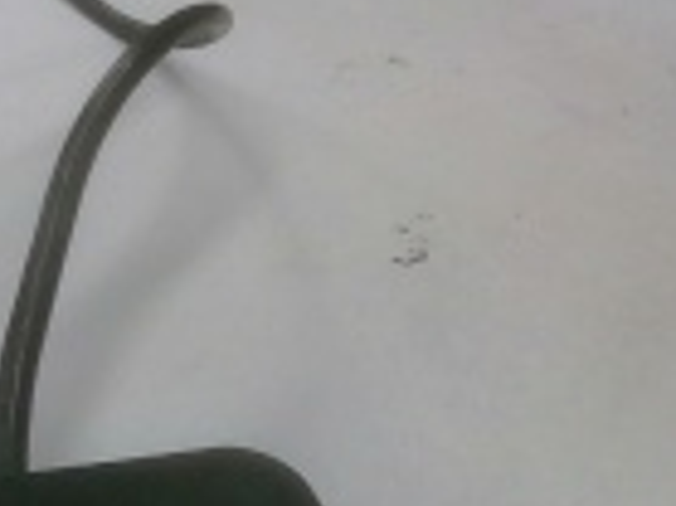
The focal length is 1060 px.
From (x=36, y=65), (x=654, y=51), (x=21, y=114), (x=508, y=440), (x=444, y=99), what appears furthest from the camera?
(x=654, y=51)

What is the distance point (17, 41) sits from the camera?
33.8 cm

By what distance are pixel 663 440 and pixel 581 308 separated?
0.148 ft

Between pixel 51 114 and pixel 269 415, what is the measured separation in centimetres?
12.9

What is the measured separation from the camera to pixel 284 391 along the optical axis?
23.2cm

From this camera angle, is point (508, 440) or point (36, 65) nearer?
point (508, 440)

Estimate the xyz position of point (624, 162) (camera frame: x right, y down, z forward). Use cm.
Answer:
(9.5, -3.1, 36.7)

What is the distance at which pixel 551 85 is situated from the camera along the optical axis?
409 millimetres

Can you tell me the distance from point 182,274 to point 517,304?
8.8cm

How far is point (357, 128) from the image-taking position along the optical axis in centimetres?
34.1

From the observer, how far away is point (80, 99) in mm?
315

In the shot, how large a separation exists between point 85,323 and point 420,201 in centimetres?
11.6

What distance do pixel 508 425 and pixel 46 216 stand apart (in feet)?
0.364

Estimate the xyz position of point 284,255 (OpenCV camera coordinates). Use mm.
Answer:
(-14, 0, 274)

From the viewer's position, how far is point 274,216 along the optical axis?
0.942 ft

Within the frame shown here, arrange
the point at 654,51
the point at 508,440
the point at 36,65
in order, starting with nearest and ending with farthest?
the point at 508,440 < the point at 36,65 < the point at 654,51

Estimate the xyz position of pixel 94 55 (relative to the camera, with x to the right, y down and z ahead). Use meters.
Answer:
(-0.082, -0.066, 0.342)

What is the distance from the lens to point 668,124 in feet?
1.315

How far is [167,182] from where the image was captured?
290mm

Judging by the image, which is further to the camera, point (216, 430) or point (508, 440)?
point (508, 440)

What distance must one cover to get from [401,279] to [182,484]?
0.153m

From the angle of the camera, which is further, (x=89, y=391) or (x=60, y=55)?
(x=60, y=55)

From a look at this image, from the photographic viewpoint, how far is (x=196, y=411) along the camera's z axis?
0.725 feet
